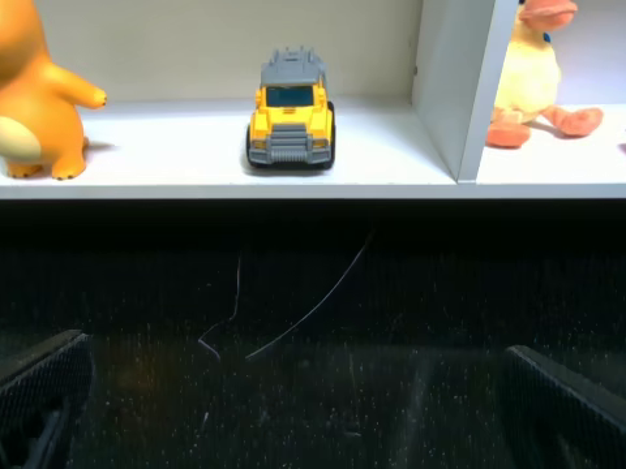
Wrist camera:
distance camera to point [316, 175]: 30.2 centimetres
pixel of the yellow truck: [291, 110]
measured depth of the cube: cube not visible
